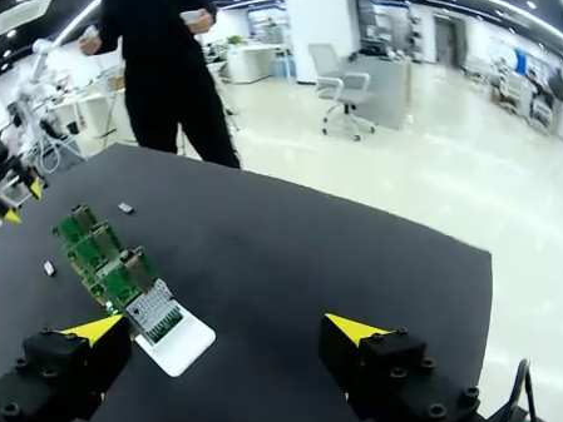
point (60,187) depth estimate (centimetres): 63.1
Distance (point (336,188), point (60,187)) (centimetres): 163.7
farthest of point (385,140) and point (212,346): point (385,140)
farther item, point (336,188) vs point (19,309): point (336,188)
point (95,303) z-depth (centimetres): 32.1
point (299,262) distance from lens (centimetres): 37.5
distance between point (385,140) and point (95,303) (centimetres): 261.1
